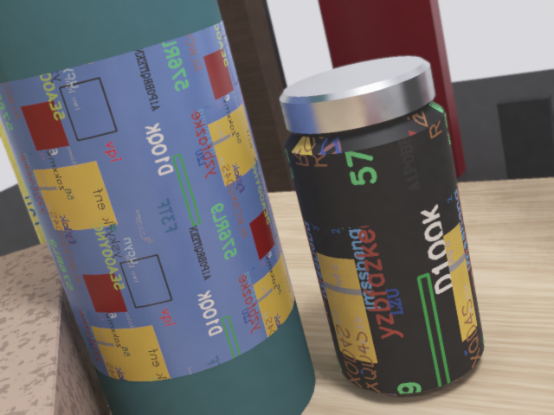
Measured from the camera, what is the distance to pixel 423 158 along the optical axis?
24.6cm

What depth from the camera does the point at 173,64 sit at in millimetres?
231

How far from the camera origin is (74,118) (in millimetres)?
227

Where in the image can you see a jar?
(384, 224)

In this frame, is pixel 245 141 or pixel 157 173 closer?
pixel 157 173

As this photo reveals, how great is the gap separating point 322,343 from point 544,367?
10.1 centimetres

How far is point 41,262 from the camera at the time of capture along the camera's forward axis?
0.340 metres

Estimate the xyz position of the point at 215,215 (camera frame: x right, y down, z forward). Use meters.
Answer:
(-0.022, 0.003, 0.248)

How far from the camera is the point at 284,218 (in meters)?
0.509

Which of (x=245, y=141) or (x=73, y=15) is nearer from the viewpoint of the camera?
(x=73, y=15)

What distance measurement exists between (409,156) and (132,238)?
0.324 feet

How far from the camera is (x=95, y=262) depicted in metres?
0.246

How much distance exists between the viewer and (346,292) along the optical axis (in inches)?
10.47

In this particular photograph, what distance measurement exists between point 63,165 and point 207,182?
0.048 m

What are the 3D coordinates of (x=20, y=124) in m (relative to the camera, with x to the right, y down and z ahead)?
(-0.086, -0.028, 0.237)

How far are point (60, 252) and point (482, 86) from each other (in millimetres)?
4600

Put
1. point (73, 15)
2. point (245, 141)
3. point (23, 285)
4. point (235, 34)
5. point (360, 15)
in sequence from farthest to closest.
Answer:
point (360, 15) → point (235, 34) → point (23, 285) → point (245, 141) → point (73, 15)

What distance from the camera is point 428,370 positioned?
0.268 meters
